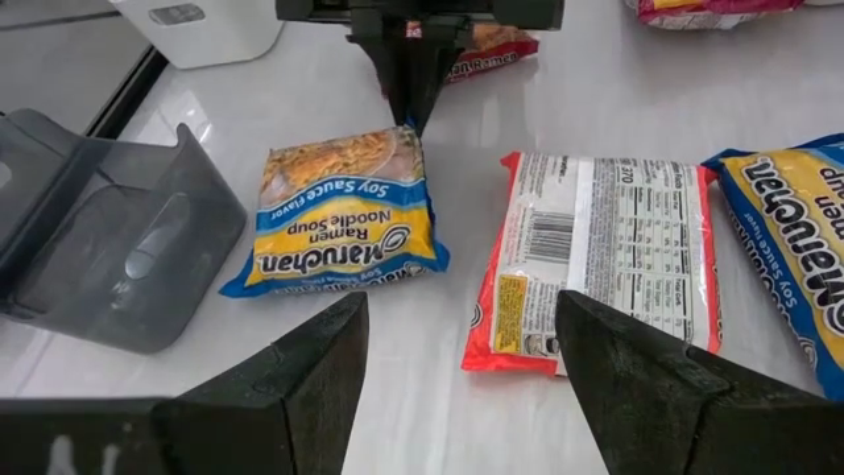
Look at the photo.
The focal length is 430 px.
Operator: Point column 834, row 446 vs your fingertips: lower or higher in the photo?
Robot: lower
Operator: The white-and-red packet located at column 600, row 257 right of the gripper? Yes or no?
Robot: yes
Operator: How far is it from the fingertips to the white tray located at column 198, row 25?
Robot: 44.0 centimeters
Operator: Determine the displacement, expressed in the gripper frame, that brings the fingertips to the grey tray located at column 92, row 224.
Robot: 29.2 centimeters left, 5.3 centimeters down, 24.4 centimeters forward
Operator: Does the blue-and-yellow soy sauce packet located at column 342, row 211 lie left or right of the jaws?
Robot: left
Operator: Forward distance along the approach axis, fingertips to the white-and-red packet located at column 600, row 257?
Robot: 10.2 centimeters
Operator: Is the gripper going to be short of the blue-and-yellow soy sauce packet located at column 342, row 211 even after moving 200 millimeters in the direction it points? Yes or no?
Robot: no
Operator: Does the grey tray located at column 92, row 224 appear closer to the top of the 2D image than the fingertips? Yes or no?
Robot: yes
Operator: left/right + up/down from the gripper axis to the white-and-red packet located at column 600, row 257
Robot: 7.8 centimeters right, 2.5 centimeters down
